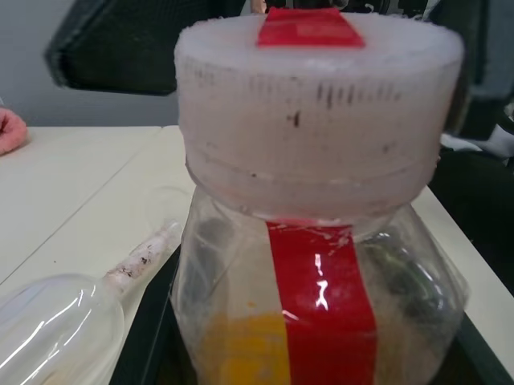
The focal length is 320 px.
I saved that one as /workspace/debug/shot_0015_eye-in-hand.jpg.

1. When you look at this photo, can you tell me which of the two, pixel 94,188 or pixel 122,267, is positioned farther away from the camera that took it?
pixel 94,188
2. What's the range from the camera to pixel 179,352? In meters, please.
0.063 m
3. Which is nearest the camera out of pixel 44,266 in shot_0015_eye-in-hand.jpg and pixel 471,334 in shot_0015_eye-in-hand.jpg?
pixel 471,334 in shot_0015_eye-in-hand.jpg
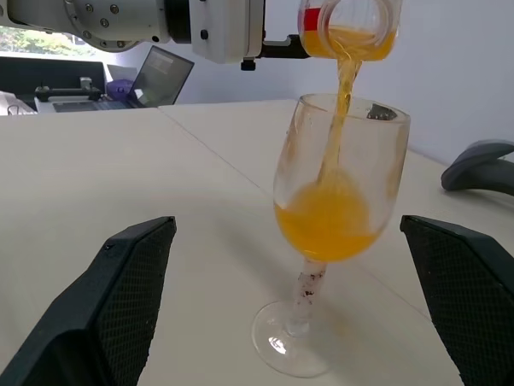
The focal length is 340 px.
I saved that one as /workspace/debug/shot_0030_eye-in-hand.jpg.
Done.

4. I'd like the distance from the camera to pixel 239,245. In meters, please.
0.339 m
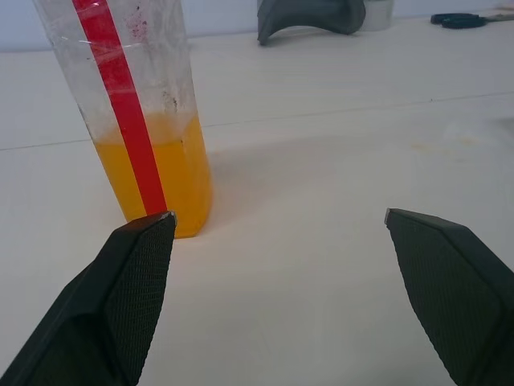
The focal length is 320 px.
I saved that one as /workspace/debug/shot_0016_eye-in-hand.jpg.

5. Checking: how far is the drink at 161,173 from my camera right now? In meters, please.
0.158 m
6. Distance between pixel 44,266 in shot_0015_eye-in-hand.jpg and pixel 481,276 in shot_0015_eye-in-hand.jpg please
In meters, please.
0.381 m
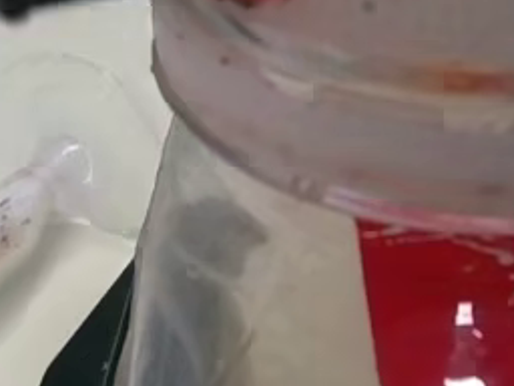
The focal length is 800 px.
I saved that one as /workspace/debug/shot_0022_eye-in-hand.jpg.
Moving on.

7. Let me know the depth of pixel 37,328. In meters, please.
0.255 m
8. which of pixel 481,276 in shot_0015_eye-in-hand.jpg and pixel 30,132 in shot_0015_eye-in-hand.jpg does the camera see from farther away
pixel 30,132 in shot_0015_eye-in-hand.jpg
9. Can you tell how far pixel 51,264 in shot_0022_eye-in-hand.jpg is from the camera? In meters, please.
0.276 m
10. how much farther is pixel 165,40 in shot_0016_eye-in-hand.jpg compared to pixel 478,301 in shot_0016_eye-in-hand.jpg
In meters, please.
0.072 m
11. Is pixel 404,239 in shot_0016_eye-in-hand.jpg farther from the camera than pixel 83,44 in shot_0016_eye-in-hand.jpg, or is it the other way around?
pixel 83,44 in shot_0016_eye-in-hand.jpg
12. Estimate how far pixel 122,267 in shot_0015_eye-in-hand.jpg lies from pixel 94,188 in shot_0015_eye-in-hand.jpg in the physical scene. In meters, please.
0.238 m
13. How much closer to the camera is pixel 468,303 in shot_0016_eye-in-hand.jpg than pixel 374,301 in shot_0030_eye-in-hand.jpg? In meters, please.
0.229 m
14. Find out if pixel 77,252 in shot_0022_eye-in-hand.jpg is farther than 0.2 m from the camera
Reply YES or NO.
YES
